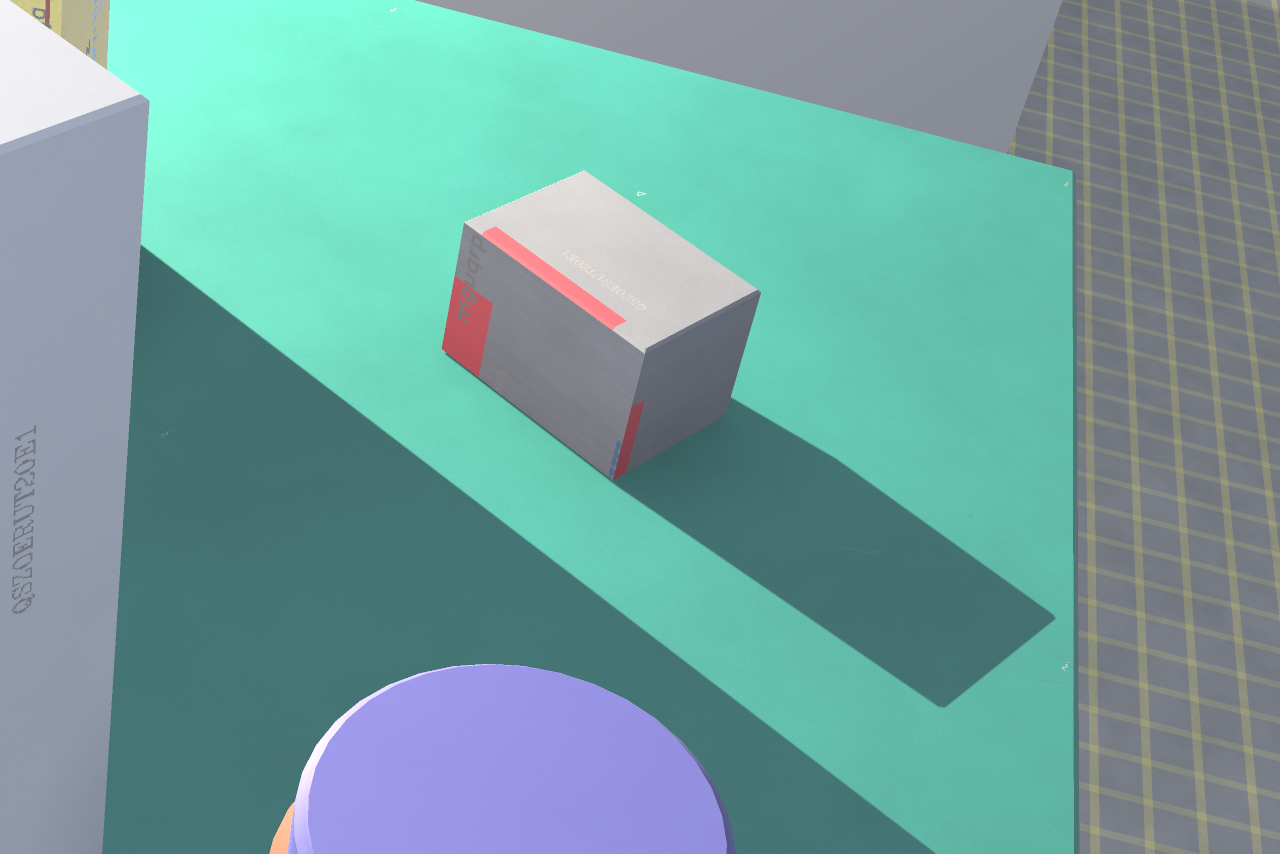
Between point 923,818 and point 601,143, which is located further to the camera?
point 601,143

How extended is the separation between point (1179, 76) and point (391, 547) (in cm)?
226.2

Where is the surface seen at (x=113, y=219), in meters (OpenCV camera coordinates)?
(-0.066, -0.026, 0.271)

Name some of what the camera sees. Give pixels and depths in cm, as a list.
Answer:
- box [598, 321]: 53.8 cm

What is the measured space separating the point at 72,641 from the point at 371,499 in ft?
0.73

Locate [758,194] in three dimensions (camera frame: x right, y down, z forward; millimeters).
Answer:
(37, -73, 678)

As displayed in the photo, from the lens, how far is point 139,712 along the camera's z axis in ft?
1.54

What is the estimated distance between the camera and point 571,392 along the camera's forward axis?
556mm

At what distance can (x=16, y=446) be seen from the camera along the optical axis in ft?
0.92

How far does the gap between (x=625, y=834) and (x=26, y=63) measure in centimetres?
15.7

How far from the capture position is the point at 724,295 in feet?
1.82

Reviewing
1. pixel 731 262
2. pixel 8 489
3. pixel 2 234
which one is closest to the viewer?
pixel 2 234

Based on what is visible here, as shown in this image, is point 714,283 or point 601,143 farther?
point 601,143

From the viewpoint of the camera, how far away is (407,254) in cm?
61.7

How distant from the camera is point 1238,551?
1934mm

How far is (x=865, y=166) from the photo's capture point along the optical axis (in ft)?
2.31

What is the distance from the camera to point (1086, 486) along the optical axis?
6.437 ft

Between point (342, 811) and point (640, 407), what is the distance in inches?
8.71
